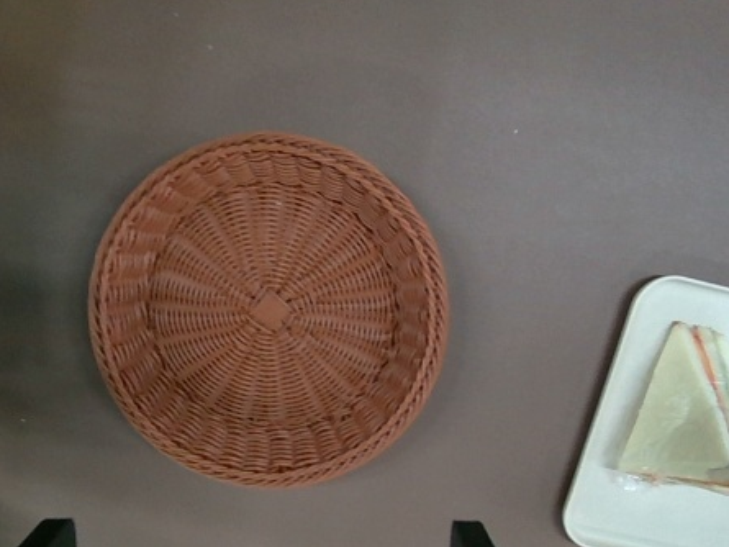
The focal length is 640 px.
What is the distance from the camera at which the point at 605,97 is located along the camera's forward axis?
0.562 metres

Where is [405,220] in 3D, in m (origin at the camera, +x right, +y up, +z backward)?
(0.031, 0.040, -0.504)

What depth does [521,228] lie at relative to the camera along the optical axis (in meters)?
0.570

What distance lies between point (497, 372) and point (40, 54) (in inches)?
19.09

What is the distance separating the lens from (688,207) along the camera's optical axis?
57.5 cm

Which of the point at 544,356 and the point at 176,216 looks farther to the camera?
the point at 544,356

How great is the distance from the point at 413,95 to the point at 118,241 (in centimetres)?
27.3

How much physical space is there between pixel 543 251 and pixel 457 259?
0.245 ft

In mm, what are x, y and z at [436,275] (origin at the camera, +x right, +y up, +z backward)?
(56, -3, -513)

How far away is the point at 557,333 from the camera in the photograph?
58.1 centimetres

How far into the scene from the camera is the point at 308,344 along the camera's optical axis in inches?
22.01

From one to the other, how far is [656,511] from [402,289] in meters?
0.327

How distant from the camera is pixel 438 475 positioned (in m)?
0.590

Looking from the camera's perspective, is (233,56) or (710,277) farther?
(710,277)

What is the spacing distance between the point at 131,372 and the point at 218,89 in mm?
253

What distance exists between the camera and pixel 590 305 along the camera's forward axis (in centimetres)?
58.0

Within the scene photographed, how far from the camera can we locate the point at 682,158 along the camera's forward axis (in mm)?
571

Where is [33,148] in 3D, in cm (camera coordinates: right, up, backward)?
(-28.8, 10.9, -54.1)

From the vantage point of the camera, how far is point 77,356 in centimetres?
56.1

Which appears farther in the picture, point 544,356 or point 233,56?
point 544,356

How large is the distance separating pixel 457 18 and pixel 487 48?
0.113ft
